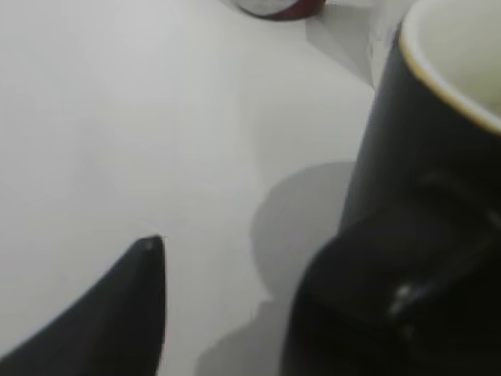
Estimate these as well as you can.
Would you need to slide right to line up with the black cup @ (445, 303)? yes
